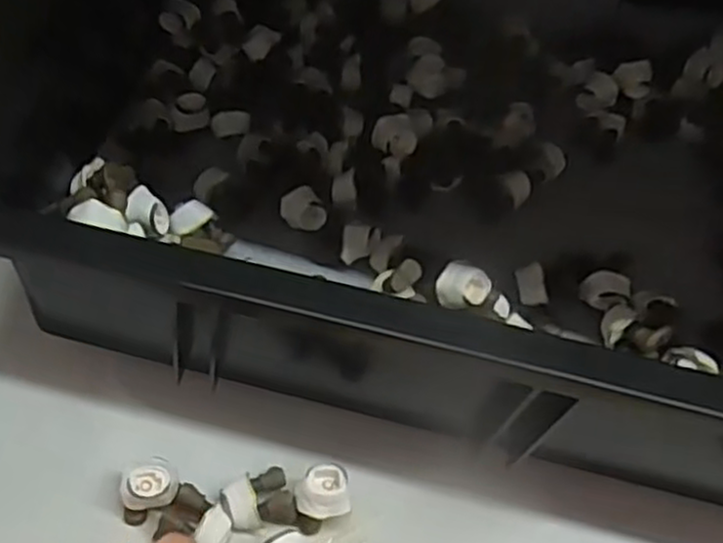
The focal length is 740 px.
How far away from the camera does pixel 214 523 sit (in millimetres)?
280

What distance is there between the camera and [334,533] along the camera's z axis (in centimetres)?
30.5

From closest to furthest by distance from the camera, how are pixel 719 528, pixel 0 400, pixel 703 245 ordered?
pixel 0 400 → pixel 719 528 → pixel 703 245

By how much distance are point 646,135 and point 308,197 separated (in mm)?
210

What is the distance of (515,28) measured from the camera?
1.499ft

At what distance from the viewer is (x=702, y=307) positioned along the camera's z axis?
15.08 inches

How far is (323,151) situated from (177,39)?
4.05 inches

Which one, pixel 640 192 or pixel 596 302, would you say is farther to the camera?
pixel 640 192

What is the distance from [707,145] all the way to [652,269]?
0.108 m

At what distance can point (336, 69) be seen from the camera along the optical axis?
43.5cm

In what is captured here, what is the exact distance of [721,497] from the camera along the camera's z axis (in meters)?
0.368

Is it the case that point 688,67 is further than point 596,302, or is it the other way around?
point 688,67

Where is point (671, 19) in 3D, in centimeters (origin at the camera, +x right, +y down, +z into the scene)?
(17.1, -13.9, 47.3)

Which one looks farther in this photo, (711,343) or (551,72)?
(551,72)

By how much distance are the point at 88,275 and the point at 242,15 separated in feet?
0.648

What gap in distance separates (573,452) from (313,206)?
0.580ft

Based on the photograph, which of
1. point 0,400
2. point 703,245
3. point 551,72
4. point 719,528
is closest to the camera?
point 0,400

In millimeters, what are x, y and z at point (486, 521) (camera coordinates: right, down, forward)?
(55, 113, 339)

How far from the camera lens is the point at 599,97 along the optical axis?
46.6cm

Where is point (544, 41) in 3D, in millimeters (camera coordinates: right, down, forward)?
(102, -131, 471)

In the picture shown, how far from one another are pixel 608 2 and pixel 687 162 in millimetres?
102

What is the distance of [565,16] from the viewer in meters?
0.467

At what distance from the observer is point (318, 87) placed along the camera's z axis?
0.424 m
